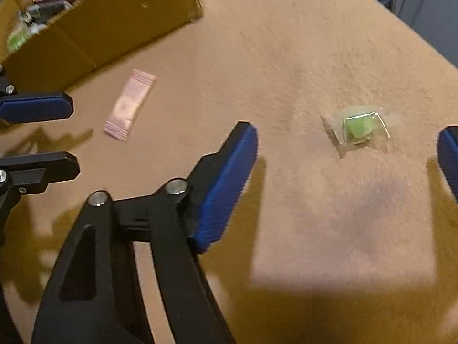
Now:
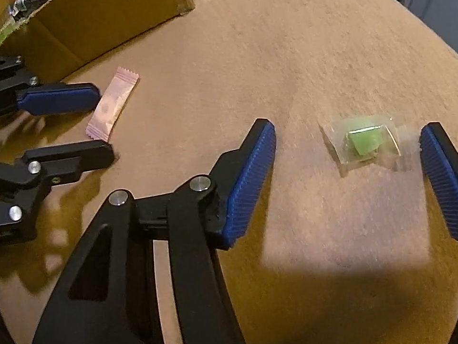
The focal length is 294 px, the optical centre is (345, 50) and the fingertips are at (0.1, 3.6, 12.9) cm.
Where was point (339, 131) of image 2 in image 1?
[337, 120]
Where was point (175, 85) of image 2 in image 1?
[190, 85]
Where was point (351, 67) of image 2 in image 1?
[347, 66]
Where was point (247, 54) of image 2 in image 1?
[255, 57]
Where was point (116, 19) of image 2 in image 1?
[131, 26]
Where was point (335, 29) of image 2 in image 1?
[332, 34]
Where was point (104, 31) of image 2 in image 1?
[119, 37]
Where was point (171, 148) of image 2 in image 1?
[186, 144]
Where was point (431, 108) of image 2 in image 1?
[417, 101]
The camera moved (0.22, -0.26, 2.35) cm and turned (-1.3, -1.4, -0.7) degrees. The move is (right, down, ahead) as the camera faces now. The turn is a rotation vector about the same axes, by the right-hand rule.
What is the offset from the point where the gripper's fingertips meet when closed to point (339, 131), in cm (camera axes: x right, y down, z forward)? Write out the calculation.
Match in image 1: (337, 120)
Lens distortion: small
Corrected for the turn = (337, 120) rotated by (1.3, 1.4, 0.7) degrees = (343, 113)
Parallax in y = 113 - 131 = -18 px
Pixels from centre = 113 - 50 = 63 px
Depth = (focal length · move down - pixels from centre · move ahead) / parallax = (294 · (-0.26) - 63 · 2.35) / (-18) = (-76.44 - 148.05) / (-18) = -224.49 / (-18) = 12.5 cm
Right of the camera = (x - centre x) · depth / focal length = (339 - 345) · 12.5 / 294 = -0.3 cm
Down from the camera = (y - centre y) · depth / focal length = (131 - 50) · 12.5 / 294 = 3.4 cm
Offset = (right, down, depth) - fingertips = (-0.3, 3.4, 12.5) - (0.1, 3.6, 12.9) = (-0.4, -0.2, -0.4) cm
Between the fingers? yes
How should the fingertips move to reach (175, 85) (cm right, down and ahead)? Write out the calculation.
Match in image 1: (190, 85)
Lens distortion: too large to triangulate
Depth ≈ 14.3 cm
Right of the camera ≈ -9.4 cm
Down from the camera ≈ 1.9 cm
Offset = (right, down, depth) - fingertips = (-9.4, 1.9, 14.3) - (0.1, 3.6, 12.9) = (-9.5, -1.7, 1.4) cm
Between the fingers? no
